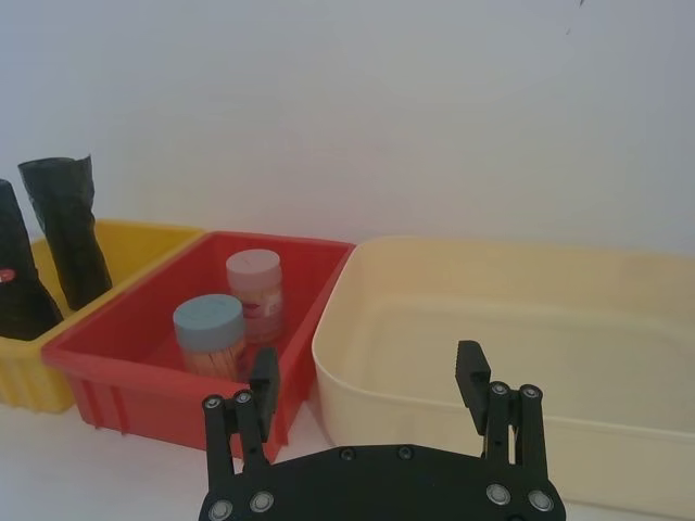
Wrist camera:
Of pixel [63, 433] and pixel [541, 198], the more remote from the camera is pixel [541, 198].
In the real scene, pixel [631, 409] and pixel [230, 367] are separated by 31.7cm, point to point.
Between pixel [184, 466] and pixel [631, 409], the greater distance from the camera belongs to pixel [631, 409].
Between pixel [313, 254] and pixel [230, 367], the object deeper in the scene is pixel [313, 254].
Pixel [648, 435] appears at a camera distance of 21.6cm.
